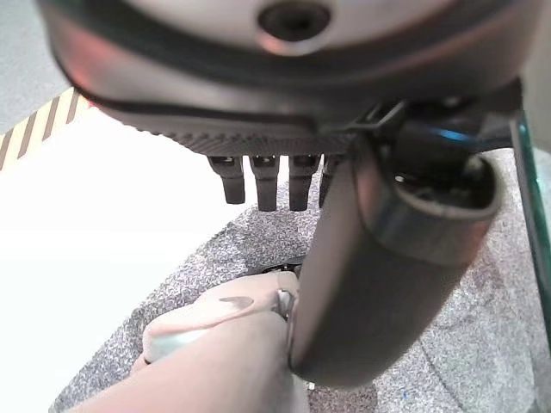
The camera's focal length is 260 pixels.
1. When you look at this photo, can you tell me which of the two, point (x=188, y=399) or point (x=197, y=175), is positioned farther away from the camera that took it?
Point (x=197, y=175) is more distant.
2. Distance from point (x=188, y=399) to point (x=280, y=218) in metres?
Looks like 0.436 m.
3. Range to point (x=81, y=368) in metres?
Approximately 0.431 m.
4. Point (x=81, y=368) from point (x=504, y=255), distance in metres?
About 0.807 m apart.
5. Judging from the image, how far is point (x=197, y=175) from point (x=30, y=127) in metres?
I get 0.368 m.
